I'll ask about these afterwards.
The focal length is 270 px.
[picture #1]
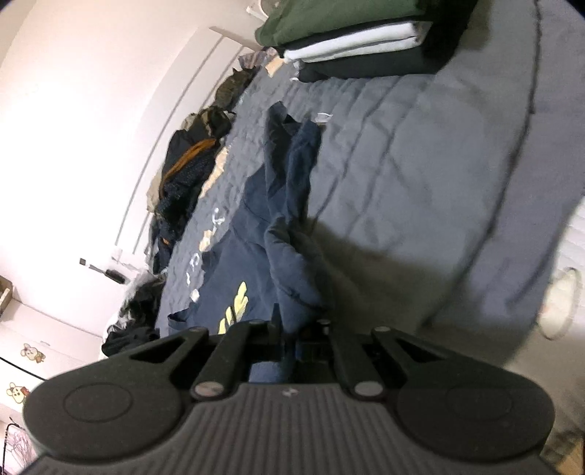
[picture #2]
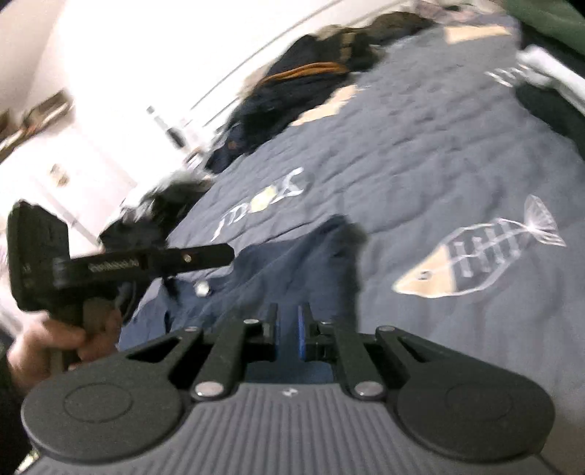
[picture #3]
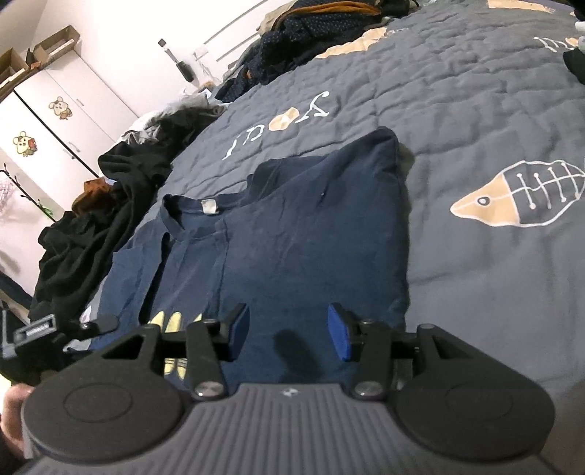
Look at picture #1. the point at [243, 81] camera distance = 1.18 metres
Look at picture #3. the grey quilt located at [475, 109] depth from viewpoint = 0.19 metres
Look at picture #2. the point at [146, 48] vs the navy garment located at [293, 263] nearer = the navy garment located at [293, 263]
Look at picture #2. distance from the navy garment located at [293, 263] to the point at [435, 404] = 0.22 metres
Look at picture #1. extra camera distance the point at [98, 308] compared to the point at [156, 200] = 0.63 metres
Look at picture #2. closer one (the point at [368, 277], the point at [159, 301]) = the point at [368, 277]
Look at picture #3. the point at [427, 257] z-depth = 0.15 metres
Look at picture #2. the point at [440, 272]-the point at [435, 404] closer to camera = the point at [435, 404]
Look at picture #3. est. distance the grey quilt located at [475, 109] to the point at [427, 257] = 0.17 metres
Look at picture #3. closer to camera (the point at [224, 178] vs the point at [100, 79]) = the point at [224, 178]
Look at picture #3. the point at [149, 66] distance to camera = 1.67 metres
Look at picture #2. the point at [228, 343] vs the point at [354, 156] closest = the point at [228, 343]
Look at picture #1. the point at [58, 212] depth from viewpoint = 1.58 metres
